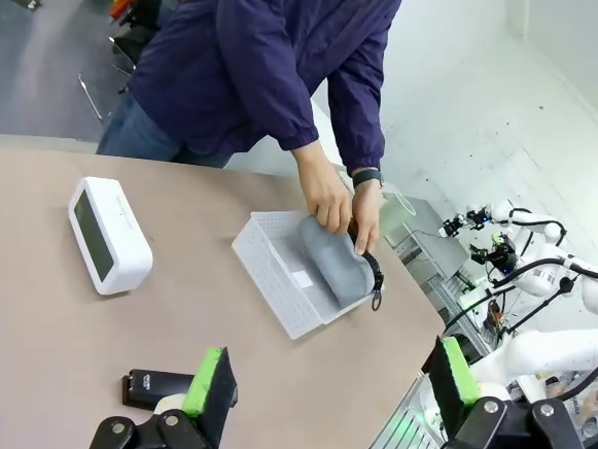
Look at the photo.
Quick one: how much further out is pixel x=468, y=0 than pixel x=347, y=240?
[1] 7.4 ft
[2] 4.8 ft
2
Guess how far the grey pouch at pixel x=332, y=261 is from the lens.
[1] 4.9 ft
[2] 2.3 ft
2
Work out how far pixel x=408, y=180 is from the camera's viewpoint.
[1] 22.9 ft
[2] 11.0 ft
2
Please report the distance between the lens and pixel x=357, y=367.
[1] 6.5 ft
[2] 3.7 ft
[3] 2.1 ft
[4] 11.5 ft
3
